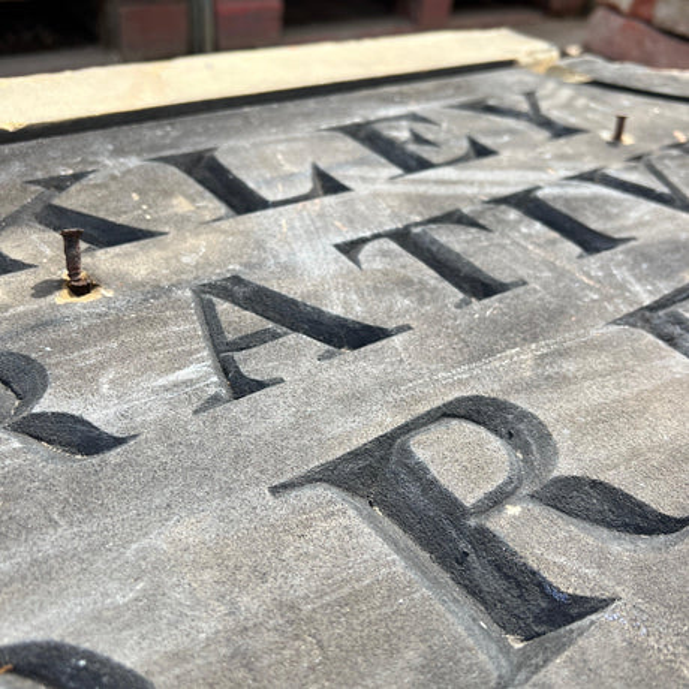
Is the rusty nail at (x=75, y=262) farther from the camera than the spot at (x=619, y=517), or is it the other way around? The rusty nail at (x=75, y=262).
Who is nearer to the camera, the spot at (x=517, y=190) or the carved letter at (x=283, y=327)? The carved letter at (x=283, y=327).
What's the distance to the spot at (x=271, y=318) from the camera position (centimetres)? 57.1 centimetres.
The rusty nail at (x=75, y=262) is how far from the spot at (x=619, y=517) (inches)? 10.3 inches.
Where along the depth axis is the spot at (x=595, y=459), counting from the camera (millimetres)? 498 millimetres.
